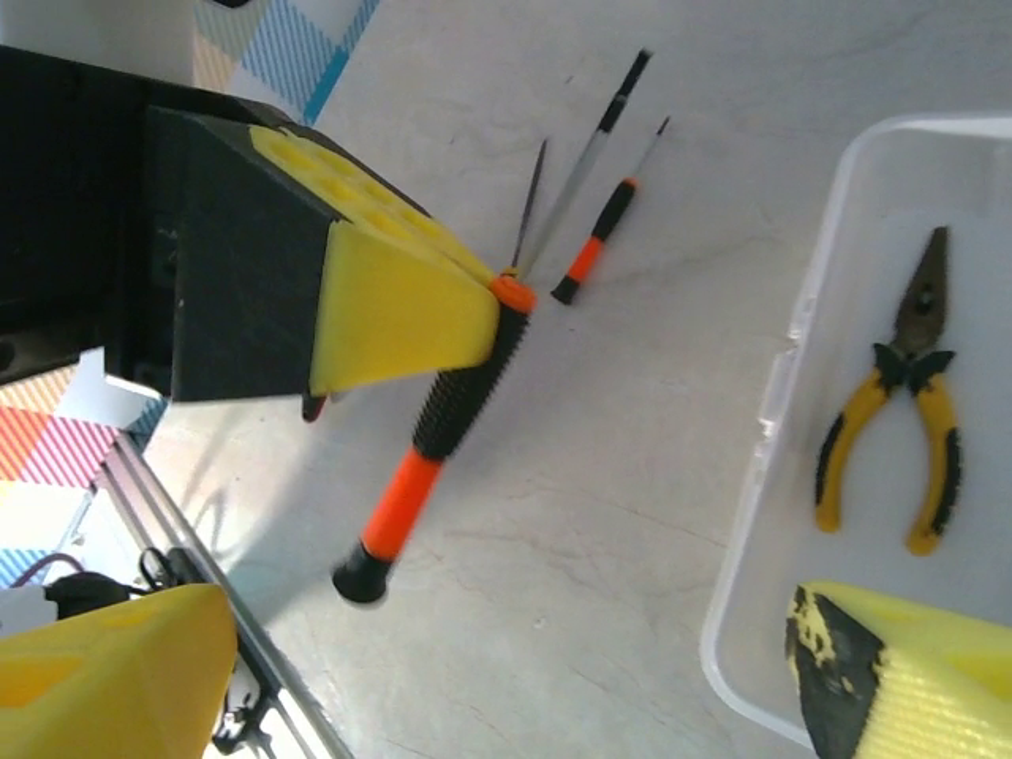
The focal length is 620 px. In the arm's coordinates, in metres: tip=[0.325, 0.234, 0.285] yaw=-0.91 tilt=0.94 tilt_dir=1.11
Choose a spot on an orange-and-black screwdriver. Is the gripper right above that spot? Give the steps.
Orange-and-black screwdriver: at (617, 206)
Spot straight below the gripper: (784, 610)
Error right in the image: about -0.063 m
Error up in the image: about 0.258 m
Image right, in the arm's axes = (cos(yaw), sin(yaw)) = (cos(-0.91), sin(-0.91)) = (0.614, -0.790)
Image up, in the arm's axes = (-sin(yaw), cos(yaw)) = (0.790, 0.614)
Move = error right * image right + error up * image up = -0.063 * (0.614, -0.790) + 0.258 * (0.790, 0.614) = (0.165, 0.208) m
Target = tip + move = (0.325, 0.234) + (0.165, 0.208) = (0.490, 0.442) m
Distance to move = sqrt(0.165^2 + 0.208^2) = 0.265 m
Lined up (within 0.02 m)? 0.265 >= 0.02, so no
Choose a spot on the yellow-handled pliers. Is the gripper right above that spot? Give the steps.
Yellow-handled pliers: at (908, 362)
Spot straight below the gripper: (784, 610)
Error right in the image: about 0.077 m
Error up in the image: about 0.111 m
Image right, in the arm's axes = (cos(yaw), sin(yaw)) = (cos(-0.91), sin(-0.91)) = (0.614, -0.790)
Image up, in the arm's axes = (-sin(yaw), cos(yaw)) = (0.790, 0.614)
Move = error right * image right + error up * image up = 0.077 * (0.614, -0.790) + 0.111 * (0.790, 0.614) = (0.135, 0.007) m
Target = tip + move = (0.325, 0.234) + (0.135, 0.007) = (0.460, 0.241) m
Distance to move = sqrt(0.135^2 + 0.007^2) = 0.135 m
Lined up (within 0.02 m)? 0.135 >= 0.02, so no
